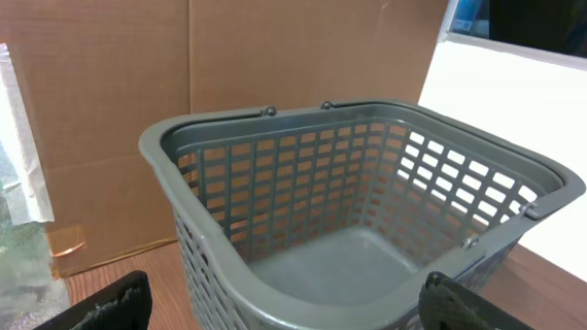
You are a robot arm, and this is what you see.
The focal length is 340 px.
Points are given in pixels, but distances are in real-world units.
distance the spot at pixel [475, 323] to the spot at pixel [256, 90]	50.9 cm
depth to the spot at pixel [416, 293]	19.2 cm
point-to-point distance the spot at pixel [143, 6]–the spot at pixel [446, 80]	67.7 cm
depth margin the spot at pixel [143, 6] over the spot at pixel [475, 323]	32.5 cm
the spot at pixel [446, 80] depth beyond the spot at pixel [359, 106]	28.4 cm
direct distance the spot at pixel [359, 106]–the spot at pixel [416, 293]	36.6 cm
